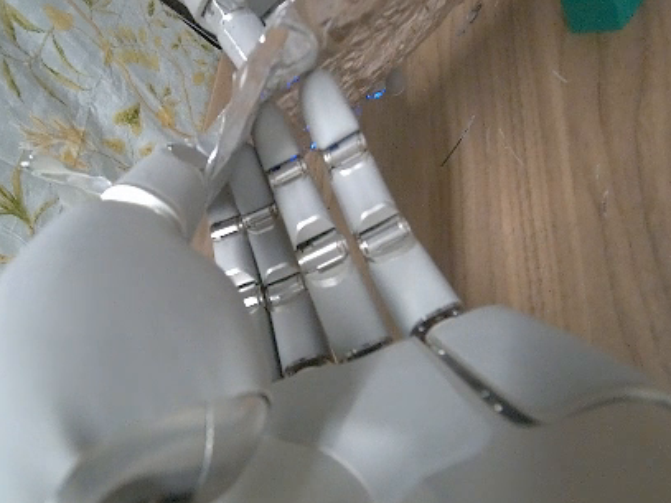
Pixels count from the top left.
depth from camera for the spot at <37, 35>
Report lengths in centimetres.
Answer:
48.3 centimetres from the camera.
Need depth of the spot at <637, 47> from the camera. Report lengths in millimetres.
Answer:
It's roughly 244 millimetres from the lens.
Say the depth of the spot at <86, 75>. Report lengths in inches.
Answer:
About 20.7 inches.
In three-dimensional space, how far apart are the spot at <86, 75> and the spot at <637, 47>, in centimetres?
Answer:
Roughly 63.8 centimetres.
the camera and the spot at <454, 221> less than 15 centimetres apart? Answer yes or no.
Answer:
no
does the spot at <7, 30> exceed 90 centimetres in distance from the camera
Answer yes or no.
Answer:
no
